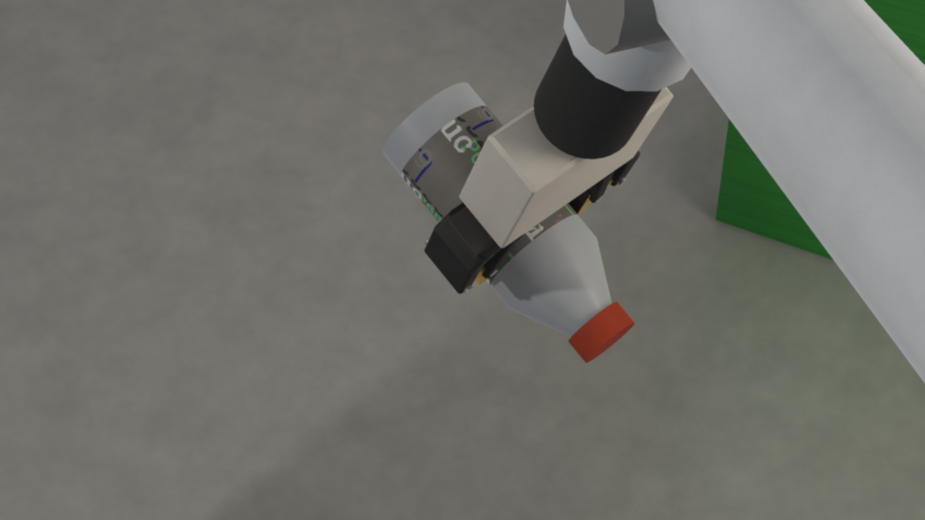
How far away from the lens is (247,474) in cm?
204.9

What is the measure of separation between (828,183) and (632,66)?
187mm

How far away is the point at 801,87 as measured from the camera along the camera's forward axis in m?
0.53

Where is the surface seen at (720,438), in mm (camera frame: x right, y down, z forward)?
(290, 201, 2081)

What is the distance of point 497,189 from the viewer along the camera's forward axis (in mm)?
785

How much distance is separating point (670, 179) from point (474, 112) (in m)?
1.51

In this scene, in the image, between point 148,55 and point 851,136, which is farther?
point 148,55

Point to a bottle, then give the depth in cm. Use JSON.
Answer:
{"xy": [543, 256], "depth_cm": 85.9}

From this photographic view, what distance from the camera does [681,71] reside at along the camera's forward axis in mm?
697

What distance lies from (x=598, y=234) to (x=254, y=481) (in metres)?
0.55

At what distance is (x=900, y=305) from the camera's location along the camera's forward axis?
474mm

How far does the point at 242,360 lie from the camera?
2163 millimetres

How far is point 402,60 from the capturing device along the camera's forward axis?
2.54 meters

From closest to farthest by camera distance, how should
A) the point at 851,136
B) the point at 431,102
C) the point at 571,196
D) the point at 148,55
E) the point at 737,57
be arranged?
the point at 851,136, the point at 737,57, the point at 571,196, the point at 431,102, the point at 148,55

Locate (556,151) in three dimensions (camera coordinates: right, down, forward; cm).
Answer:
(3.9, -4.5, 76.8)

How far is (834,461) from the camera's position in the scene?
2057mm

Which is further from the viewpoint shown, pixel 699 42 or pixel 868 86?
pixel 699 42

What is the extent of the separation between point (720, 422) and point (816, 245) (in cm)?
29.7
